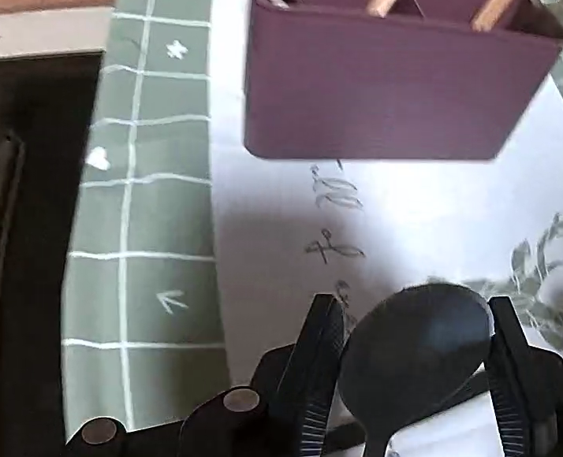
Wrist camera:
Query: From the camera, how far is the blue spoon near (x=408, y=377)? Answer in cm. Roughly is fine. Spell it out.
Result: ten centimetres
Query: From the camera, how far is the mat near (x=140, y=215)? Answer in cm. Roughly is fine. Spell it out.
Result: twenty-six centimetres
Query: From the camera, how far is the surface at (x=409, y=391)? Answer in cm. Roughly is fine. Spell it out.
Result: ten centimetres
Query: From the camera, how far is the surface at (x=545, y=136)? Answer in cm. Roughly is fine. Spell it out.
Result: thirty-four centimetres
